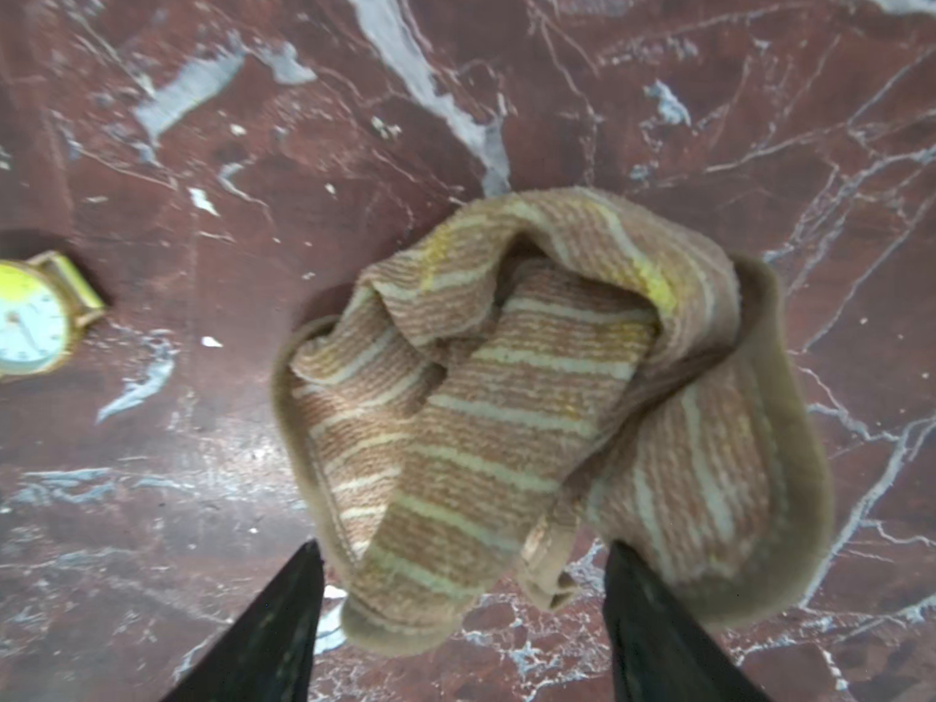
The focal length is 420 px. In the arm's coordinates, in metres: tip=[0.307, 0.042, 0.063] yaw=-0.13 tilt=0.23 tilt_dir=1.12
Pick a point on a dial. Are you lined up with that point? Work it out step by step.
Dial: at (6, 310)
Where the gripper would land: (464, 563)
Error right in the picture ≈ -0.121 m
Error up in the picture ≈ 0.050 m
Picture right, in the arm's axes = (cos(yaw), sin(yaw)) = (cos(-0.13), sin(-0.13)) = (0.992, -0.130)
Picture up, in the arm's axes = (-sin(yaw), cos(yaw)) = (0.130, 0.992)
Move = error right * picture right + error up * picture up = -0.121 * (0.992, -0.130) + 0.050 * (0.130, 0.992) = (-0.114, 0.065) m
Goal = tip + move = (0.307, 0.042) + (-0.114, 0.065) = (0.193, 0.107) m
Distance to move = sqrt((-0.114)^2 + 0.065^2) = 0.131 m
Lined up (within 0.02 m)? 0.131 >= 0.02, so no
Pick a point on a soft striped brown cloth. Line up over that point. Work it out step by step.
Soft striped brown cloth: at (544, 379)
Where the gripper would land: (464, 563)
Error right in the picture ≈ 0.019 m
Error up in the picture ≈ 0.039 m
Picture right, in the arm's axes = (cos(yaw), sin(yaw)) = (cos(-0.13), sin(-0.13)) = (0.992, -0.130)
Picture up, in the arm's axes = (-sin(yaw), cos(yaw)) = (0.130, 0.992)
Move = error right * picture right + error up * picture up = 0.019 * (0.992, -0.130) + 0.039 * (0.130, 0.992) = (0.024, 0.036) m
Goal = tip + move = (0.307, 0.042) + (0.024, 0.036) = (0.331, 0.078) m
Distance to move = sqrt(0.024^2 + 0.036^2) = 0.043 m
Lined up to begin with (within 0.02 m)? 0.043 >= 0.02, so no
